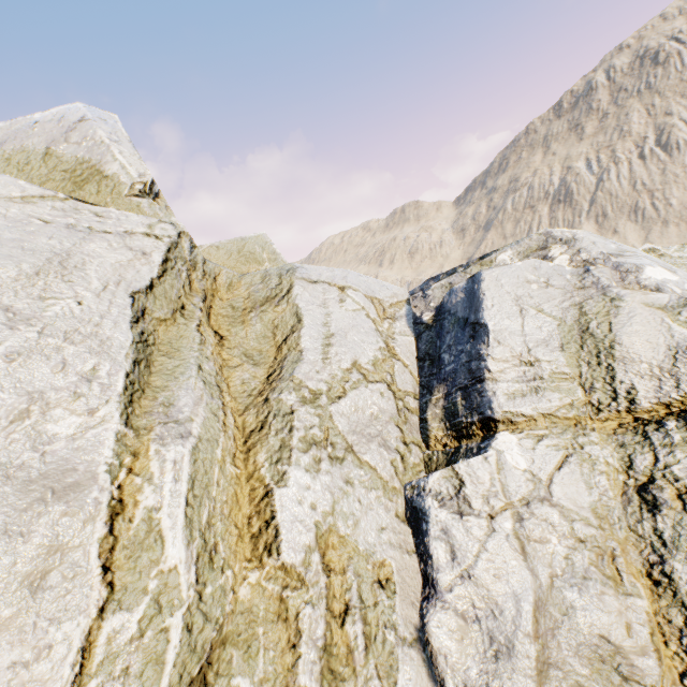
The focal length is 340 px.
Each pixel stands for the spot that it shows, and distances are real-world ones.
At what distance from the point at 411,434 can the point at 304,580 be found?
302 cm

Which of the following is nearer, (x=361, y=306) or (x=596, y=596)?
(x=596, y=596)

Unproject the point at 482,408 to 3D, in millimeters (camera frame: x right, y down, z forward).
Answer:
(2066, 965, 5105)

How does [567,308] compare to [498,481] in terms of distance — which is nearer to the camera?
[498,481]

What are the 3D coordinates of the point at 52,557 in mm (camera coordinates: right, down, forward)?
(-2211, 1624, 2605)

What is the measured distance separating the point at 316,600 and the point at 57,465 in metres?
2.78

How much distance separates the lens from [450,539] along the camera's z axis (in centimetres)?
418

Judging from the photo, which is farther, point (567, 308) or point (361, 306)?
point (361, 306)

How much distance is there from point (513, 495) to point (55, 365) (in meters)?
5.42

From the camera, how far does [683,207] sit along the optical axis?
143 feet

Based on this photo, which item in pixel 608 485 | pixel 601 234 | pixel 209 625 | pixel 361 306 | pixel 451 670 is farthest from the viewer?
pixel 601 234

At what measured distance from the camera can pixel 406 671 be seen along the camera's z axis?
139 inches

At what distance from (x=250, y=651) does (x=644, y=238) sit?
60268 millimetres

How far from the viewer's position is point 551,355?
5.26 metres

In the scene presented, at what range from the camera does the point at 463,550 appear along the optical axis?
4062 millimetres

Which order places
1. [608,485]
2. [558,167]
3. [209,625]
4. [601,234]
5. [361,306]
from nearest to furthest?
[209,625] < [608,485] < [361,306] < [601,234] < [558,167]

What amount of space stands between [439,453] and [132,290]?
17.1 ft

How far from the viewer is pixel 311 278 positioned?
24.2 feet

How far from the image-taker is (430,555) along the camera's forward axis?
13.9 ft

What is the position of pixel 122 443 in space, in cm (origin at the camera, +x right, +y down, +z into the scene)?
(-223, 102, 348)

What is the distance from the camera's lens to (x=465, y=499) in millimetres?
4402

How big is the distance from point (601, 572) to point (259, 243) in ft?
40.8

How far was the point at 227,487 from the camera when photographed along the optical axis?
408 cm
